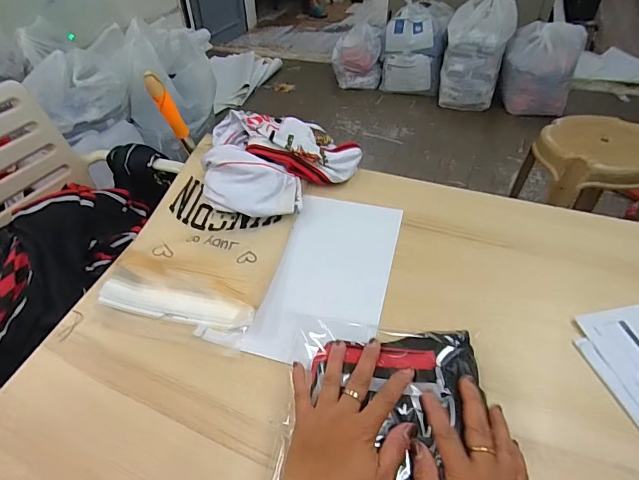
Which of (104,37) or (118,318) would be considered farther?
(104,37)

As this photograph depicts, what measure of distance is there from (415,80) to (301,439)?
93.95 inches

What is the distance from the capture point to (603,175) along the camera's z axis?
118.9 cm

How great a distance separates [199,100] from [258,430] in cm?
177.0

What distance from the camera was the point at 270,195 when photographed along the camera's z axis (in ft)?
2.00

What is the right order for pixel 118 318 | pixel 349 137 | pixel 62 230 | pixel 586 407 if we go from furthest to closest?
pixel 349 137
pixel 62 230
pixel 118 318
pixel 586 407

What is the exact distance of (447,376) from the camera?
413 millimetres

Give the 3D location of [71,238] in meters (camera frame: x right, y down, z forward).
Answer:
(-0.424, -0.003, 0.653)

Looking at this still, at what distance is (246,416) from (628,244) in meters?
0.54

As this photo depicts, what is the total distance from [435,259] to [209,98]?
1.68 meters

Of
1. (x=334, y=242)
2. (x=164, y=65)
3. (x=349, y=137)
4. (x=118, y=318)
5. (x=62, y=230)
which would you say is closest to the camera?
(x=118, y=318)

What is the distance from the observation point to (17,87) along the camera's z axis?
2.437ft

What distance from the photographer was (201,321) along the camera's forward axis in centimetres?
50.5

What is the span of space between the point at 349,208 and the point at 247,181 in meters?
0.16

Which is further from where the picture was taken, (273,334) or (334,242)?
(334,242)

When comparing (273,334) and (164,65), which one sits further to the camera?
(164,65)

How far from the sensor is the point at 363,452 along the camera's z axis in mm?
342

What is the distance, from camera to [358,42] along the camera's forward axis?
2.40 metres

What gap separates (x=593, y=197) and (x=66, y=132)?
2.00 m

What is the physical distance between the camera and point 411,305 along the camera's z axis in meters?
0.51

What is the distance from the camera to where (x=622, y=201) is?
1737 millimetres

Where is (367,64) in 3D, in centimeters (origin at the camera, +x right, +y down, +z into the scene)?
(28.0, -105.2, 247.5)

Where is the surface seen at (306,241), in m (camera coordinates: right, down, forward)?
(-0.021, 0.003, 0.585)
